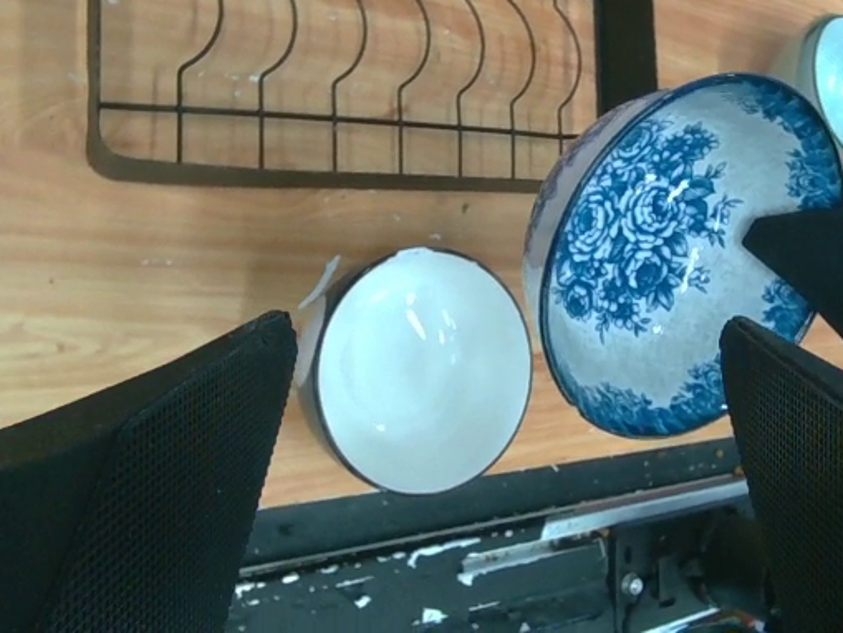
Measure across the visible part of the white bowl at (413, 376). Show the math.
Physical span: about 11.3 cm
Edge pixels: (365, 267), (470, 477)
Span in pixels = sqrt((470 - 365)^2 + (477 - 267)^2) = 235 px
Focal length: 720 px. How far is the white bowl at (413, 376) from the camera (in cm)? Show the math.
Depth = focal length * physical span / span in pixels = 720 * 11.3 / 235 = 34.6 cm
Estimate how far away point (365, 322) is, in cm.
34.9
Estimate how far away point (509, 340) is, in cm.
36.4
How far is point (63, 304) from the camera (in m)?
0.31
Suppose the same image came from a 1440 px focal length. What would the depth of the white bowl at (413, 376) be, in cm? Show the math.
Depth = focal length * physical span / span in pixels = 1440 * 11.3 / 235 = 69.2 cm
